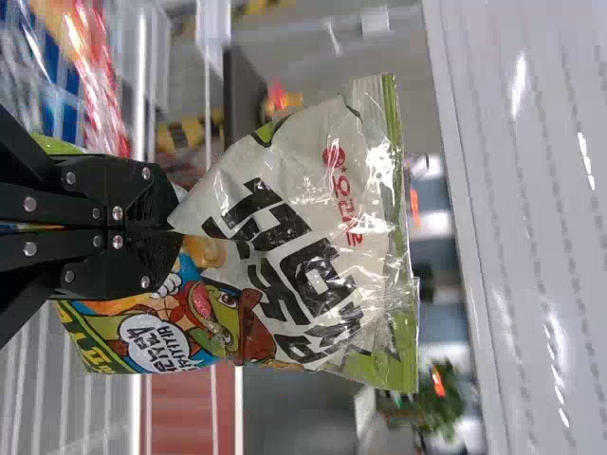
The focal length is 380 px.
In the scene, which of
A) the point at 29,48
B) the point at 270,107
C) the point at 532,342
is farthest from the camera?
the point at 270,107

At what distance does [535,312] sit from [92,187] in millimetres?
300

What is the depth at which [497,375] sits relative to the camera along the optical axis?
28.0cm

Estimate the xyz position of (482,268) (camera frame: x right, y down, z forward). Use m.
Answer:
(0.139, 0.035, 0.297)

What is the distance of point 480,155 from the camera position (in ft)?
1.033

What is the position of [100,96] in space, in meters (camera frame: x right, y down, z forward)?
(-0.232, -0.145, 0.414)

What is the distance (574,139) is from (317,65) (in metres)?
1.535

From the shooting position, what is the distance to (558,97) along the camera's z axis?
30.6 centimetres

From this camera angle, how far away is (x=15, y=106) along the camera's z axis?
365 mm

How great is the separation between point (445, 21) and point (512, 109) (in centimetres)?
11.0

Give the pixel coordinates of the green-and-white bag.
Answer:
[304,245]

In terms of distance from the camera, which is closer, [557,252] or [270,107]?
[557,252]

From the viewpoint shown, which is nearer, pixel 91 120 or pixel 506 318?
pixel 506 318

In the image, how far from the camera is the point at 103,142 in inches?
16.35

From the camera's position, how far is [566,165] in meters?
0.293

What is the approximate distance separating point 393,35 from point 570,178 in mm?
1490

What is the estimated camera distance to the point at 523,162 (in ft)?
0.997

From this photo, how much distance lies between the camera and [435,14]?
1.165ft
